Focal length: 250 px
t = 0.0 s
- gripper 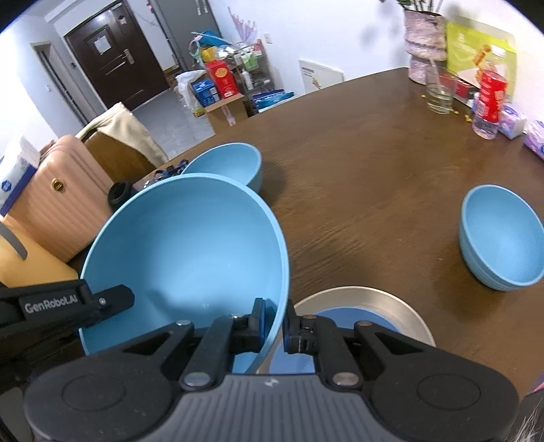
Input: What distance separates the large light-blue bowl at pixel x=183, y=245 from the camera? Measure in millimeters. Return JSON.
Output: {"result_mm": 187}
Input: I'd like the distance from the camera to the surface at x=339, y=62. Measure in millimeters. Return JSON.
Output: {"result_mm": 988}
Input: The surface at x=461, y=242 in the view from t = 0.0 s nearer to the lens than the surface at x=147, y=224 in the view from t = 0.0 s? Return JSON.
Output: {"result": false}
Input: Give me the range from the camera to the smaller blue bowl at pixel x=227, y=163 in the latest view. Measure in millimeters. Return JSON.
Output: {"result_mm": 450}
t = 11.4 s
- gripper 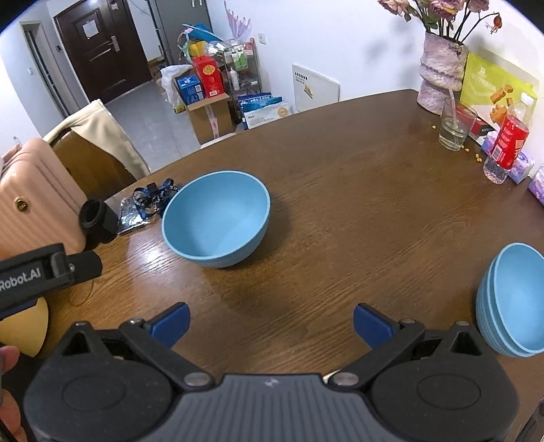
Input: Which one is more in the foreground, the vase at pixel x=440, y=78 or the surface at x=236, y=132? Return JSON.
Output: {"result": "vase at pixel x=440, y=78"}
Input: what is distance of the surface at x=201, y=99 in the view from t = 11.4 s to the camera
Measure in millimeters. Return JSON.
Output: {"result_mm": 1570}
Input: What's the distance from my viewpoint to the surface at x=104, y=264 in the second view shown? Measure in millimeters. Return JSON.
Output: {"result_mm": 395}
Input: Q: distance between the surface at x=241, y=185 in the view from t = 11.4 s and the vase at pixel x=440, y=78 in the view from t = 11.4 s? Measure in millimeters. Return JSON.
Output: {"result_mm": 614}
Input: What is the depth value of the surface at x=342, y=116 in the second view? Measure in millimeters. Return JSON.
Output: {"result_mm": 557}
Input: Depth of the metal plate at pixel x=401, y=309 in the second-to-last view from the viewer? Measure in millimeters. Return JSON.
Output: {"result_mm": 258}
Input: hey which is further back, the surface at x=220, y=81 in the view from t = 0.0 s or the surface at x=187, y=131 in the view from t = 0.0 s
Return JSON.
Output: {"result": "surface at x=187, y=131 in the view from t = 0.0 s"}
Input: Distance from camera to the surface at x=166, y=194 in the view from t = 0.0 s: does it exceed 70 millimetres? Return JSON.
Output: {"result": true}
